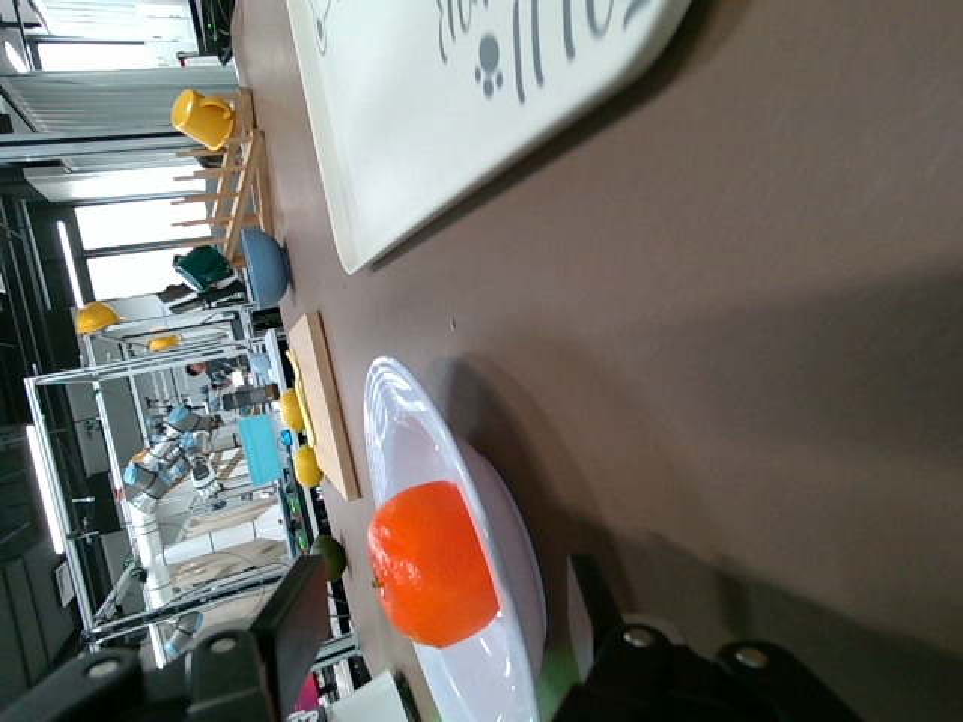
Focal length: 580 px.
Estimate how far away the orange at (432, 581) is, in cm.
25.7
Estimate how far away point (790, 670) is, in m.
0.099
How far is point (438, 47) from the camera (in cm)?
22.8
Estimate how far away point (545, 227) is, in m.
0.189
